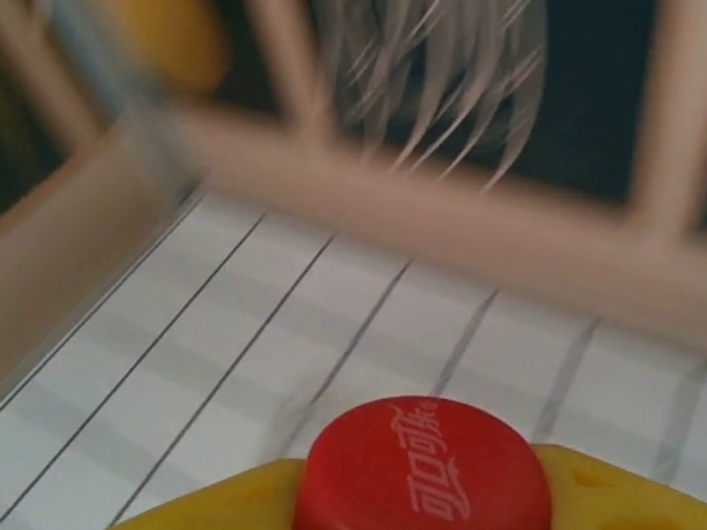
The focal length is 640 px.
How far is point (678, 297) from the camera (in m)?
0.569
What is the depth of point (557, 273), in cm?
62.9
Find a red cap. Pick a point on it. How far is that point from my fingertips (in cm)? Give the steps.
Where the fingertips would meet: pixel (414, 491), depth ≈ 9.3 cm
Red cap: pixel (424, 519), depth ≈ 7.1 cm
Ahead = object depth − fingertip depth = 7.1 − 9.3 = -2.2 cm
Right of the fingertips ≈ 0.1 cm
Down from the fingertips ≈ -0.5 cm
Distance = √(ahead² + right² + down²) = √((-2.2)² + 0.1² + (-0.5)²) = 2.3 cm
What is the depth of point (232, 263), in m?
0.736
